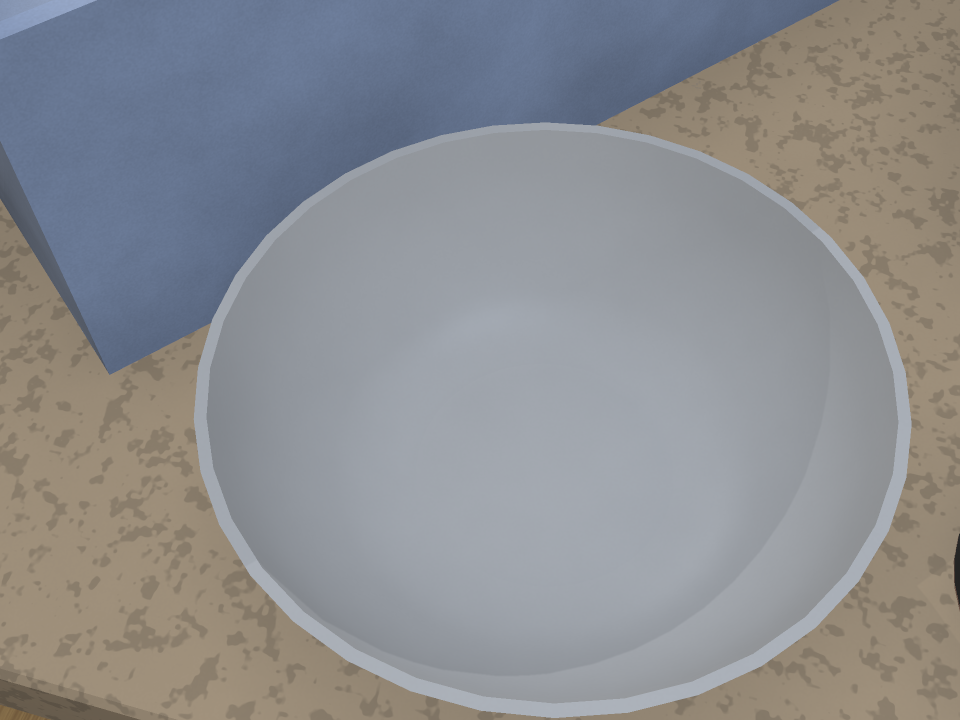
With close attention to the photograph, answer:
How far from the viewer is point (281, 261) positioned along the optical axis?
323 mm

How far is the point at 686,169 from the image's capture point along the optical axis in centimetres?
33.7

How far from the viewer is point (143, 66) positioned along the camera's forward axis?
0.951ft

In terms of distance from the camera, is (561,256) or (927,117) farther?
(927,117)

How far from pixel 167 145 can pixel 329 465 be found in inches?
3.66

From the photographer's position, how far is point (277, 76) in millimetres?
317

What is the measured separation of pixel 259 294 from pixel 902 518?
0.18 meters

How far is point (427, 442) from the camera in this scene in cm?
33.8

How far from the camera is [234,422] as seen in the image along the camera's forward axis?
0.30 metres

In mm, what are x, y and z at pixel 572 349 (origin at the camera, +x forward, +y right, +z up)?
(354, 27, 3)

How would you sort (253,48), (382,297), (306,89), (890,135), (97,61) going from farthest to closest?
(890,135) > (382,297) > (306,89) > (253,48) > (97,61)

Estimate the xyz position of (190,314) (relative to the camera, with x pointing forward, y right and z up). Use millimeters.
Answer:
(361, -86, 14)

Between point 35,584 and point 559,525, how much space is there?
0.14 m

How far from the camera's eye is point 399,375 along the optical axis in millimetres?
346

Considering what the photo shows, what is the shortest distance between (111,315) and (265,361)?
0.178ft

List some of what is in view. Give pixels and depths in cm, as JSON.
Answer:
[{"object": "bowl", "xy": [552, 420], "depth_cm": 34.1}]

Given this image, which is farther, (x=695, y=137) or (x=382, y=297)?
(x=695, y=137)

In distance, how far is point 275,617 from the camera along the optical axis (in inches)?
12.31
